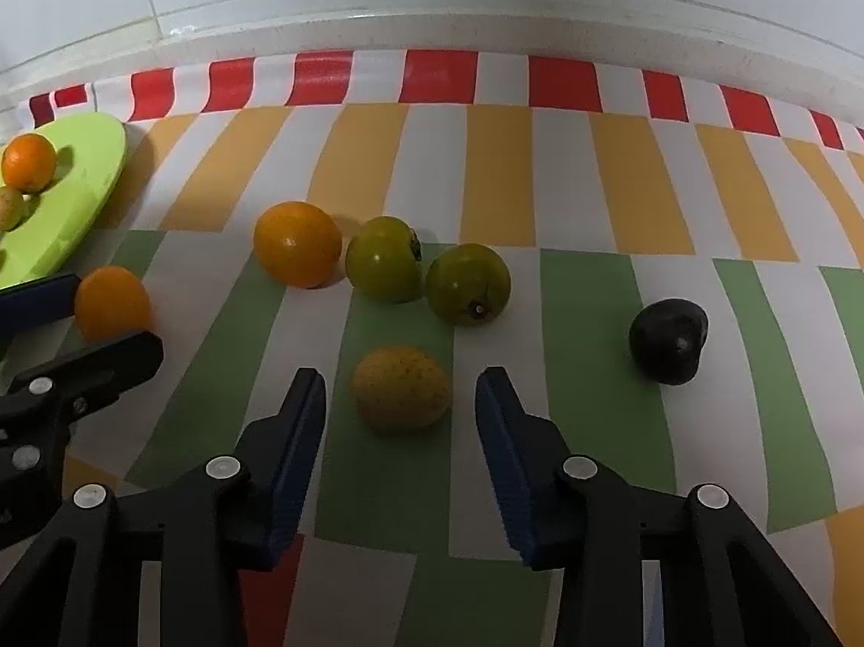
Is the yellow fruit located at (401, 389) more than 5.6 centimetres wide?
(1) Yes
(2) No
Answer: 2
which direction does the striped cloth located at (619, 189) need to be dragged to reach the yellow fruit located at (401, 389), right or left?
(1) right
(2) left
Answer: 2
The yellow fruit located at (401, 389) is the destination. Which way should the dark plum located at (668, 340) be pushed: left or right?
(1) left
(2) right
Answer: 1
